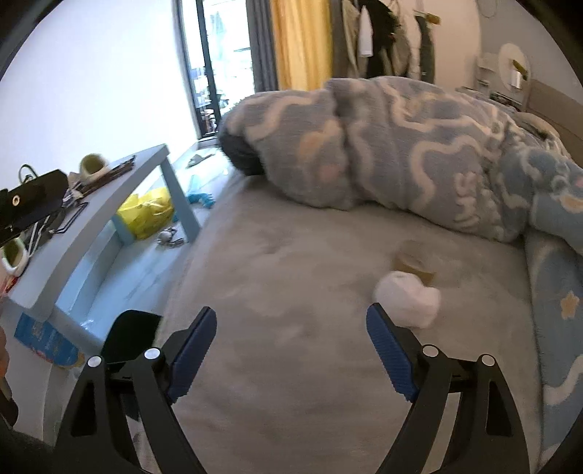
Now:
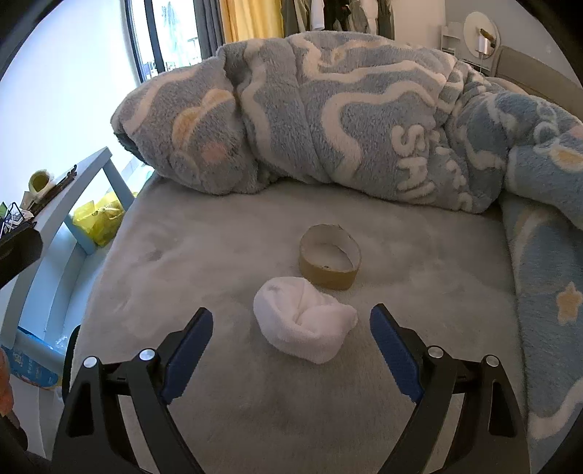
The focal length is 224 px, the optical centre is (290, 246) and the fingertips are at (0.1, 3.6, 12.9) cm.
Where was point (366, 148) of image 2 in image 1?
[437, 188]
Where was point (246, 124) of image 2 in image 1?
[351, 154]
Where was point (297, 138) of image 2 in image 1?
[392, 173]
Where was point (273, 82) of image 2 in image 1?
[374, 124]
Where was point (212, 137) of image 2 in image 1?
[328, 160]
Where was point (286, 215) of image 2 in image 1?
[376, 231]
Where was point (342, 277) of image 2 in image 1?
[427, 277]
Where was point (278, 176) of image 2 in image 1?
[365, 199]
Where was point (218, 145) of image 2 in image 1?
[331, 167]
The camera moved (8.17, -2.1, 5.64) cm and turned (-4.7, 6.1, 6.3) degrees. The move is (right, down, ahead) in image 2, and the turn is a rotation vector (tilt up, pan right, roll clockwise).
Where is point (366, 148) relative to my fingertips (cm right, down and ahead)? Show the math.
Same point in image 1: (437, 188)
Lens distortion: too large to triangulate
Depth by eye ≈ 18.8 cm
Right of the camera ≈ 7.1 cm
Down from the camera ≈ -9.1 cm
From the fingertips = (right, down, depth) - fingertips = (7.1, -9.1, 18.8) - (0.1, 3.6, 12.9) = (7.0, -12.7, 5.9) cm
Between the fingers? no
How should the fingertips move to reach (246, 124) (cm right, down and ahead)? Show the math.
Same point in image 1: (351, 154)
Lens distortion: too large to triangulate
Depth by eye ≈ 20.0 cm
Right of the camera ≈ -4.4 cm
Down from the camera ≈ -12.3 cm
From the fingertips = (right, down, depth) - fingertips = (-4.4, -12.3, 20.0) - (0.1, 3.6, 12.9) = (-4.5, -15.9, 7.1) cm
Between the fingers? no
